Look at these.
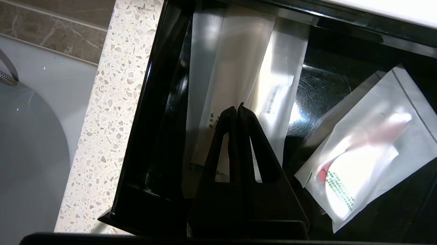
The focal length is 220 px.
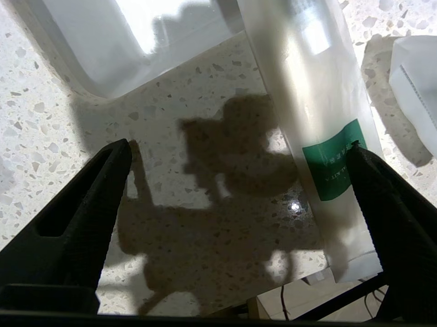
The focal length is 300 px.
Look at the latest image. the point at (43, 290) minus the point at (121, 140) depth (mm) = -58
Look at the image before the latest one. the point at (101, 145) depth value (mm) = 190
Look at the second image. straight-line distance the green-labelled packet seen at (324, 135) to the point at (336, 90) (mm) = 19
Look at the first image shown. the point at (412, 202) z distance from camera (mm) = 153
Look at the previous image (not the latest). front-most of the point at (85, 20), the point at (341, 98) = point at (341, 98)
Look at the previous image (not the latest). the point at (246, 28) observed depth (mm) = 129
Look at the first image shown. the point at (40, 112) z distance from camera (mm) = 852
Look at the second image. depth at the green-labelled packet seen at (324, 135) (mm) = 123
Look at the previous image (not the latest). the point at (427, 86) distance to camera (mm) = 141
